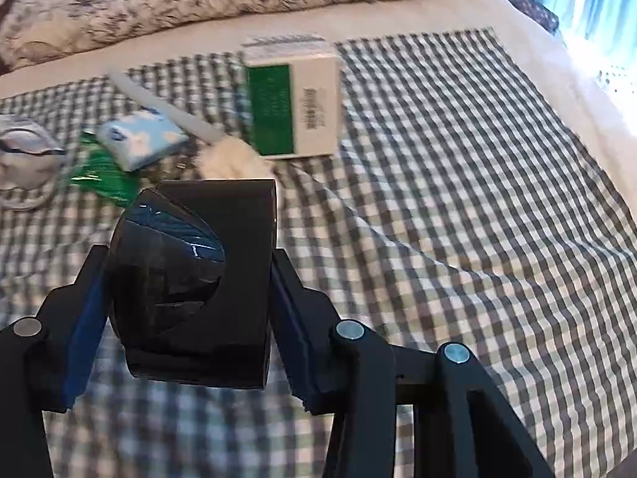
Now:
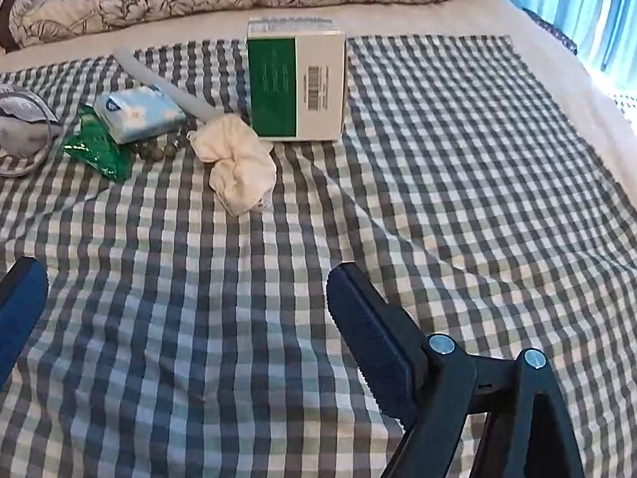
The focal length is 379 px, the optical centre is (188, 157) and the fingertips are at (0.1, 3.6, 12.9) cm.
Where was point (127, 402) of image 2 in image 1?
[169, 417]
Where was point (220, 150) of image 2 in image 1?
[225, 173]
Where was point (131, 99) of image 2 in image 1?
[134, 125]
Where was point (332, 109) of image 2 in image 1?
[328, 125]
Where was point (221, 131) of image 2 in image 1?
[225, 155]
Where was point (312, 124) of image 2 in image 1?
[311, 141]
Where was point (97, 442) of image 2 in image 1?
[145, 456]
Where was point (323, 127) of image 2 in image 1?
[320, 143]
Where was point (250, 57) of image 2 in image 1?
[248, 80]
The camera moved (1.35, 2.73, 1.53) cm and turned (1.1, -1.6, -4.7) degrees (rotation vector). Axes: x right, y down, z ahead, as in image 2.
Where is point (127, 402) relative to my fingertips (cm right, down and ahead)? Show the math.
Same point in image 1: (169, 417)
Lens distortion: noticeable, but triangulation still works here
Without the rotation = (169, 417) rotated by (-1.1, 1.6, 4.7) degrees = (158, 425)
Parallax in x = 158 - 127 = 31 px
Pixels from centre = 158 - 188 = -30 px
Depth = (focal length × move right - pixels from centre × move ahead) / parallax = (379 × 1.35 - (-30) × 1.53) / 31 = (511.65 - (-45.9)) / 31 = 557.55 / 31 = 18.0 cm
Right of the camera ≈ -3.4 cm
Down from the camera ≈ 13.8 cm
Offset = (right, down, depth) - fingertips = (-3.4, 13.8, 18.0) - (0.1, 3.6, 12.9) = (-3.5, 10.2, 5.1) cm
Is that point where the fingertips would close? no
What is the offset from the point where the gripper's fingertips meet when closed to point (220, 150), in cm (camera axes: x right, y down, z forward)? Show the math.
Same point in image 1: (225, 173)
Lens distortion: small
Without the rotation = (225, 173) rotated by (-1.1, 1.6, 4.7) degrees = (234, 184)
Parallax in y = 184 - 150 = 34 px
Pixels from centre = 184 - 157 = 27 px
Depth = (focal length × move down - pixels from centre × move ahead) / parallax = (379 × 2.73 - 27 × 1.53) / 34 = (1034.67 - 41.31) / 34 = 993.36 / 34 = 29.2 cm
Right of the camera = (x - centre x) × depth / focal length = (220 - 188) × 29.2 / 379 = 2.5 cm
Down from the camera = (y - centre y) × depth / focal length = (150 - 157) × 29.2 / 379 = -0.5 cm
Offset = (right, down, depth) - fingertips = (2.5, -0.5, 29.2) - (0.1, 3.6, 12.9) = (2.4, -4.1, 16.3) cm
Is that point where the fingertips would close? no
